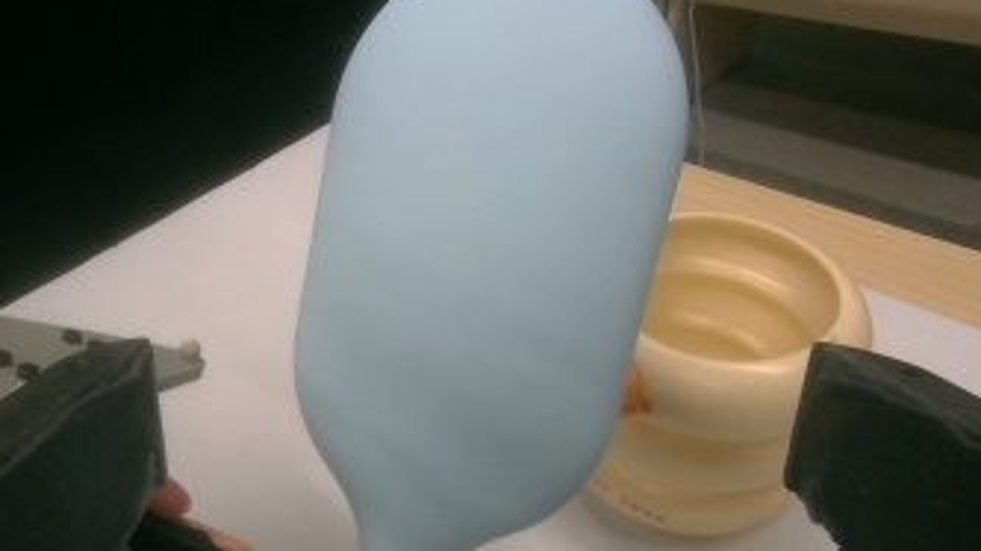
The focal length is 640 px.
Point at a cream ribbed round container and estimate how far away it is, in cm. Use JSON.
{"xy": [732, 384], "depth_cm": 19.9}
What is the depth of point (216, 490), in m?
0.307
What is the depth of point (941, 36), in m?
1.328
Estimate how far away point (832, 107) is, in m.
1.777
